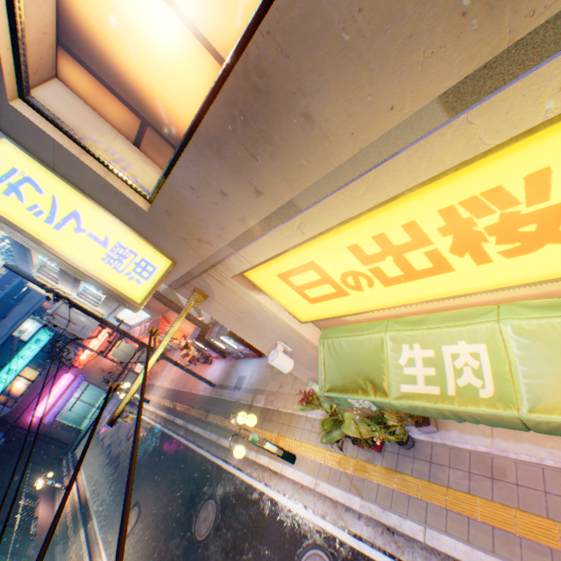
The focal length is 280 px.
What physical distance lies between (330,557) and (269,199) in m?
7.58

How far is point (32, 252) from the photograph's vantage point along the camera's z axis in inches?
662

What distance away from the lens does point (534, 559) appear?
3.96 metres

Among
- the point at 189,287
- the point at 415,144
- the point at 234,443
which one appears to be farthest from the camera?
the point at 234,443

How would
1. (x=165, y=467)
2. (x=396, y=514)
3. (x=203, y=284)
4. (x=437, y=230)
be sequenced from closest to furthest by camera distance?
(x=437, y=230)
(x=203, y=284)
(x=396, y=514)
(x=165, y=467)

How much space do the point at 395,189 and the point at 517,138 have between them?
2.32 feet

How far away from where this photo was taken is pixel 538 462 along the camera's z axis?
452 centimetres

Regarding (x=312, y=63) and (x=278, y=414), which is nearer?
(x=312, y=63)

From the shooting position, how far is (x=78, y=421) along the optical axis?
107 feet

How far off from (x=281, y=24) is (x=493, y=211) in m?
1.86

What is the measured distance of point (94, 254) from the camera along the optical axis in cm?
371

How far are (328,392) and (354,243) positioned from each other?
2.56m

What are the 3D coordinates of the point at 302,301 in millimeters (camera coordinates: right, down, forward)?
(326, 313, 4090)

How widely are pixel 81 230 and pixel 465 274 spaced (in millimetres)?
4498

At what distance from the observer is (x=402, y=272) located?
2.86 metres

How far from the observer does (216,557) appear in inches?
319

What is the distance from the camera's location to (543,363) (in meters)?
2.53

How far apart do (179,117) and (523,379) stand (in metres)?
4.27

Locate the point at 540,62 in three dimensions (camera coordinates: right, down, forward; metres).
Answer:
(1.21, -1.01, 1.30)

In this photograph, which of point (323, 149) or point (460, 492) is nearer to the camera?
point (323, 149)

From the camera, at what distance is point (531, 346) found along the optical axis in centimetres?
260

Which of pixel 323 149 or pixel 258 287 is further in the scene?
pixel 258 287

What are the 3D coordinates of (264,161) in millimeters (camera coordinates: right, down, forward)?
(-133, -976, 2305)
